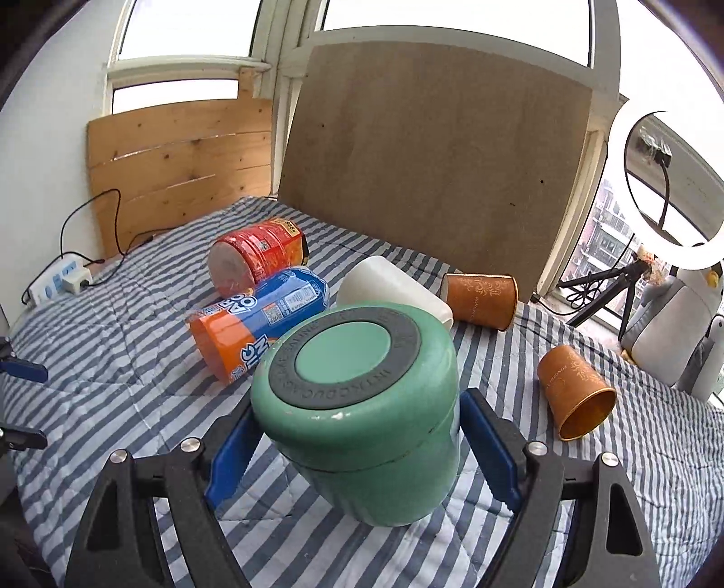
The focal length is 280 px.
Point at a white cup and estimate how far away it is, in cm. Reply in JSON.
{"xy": [373, 280], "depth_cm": 25.2}
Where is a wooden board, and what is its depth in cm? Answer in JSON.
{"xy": [443, 152], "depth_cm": 37.8}
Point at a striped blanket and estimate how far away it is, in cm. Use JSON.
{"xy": [129, 382], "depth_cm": 18.7}
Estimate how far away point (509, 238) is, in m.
0.380
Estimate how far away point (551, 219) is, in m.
0.334
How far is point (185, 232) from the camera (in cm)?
42.2
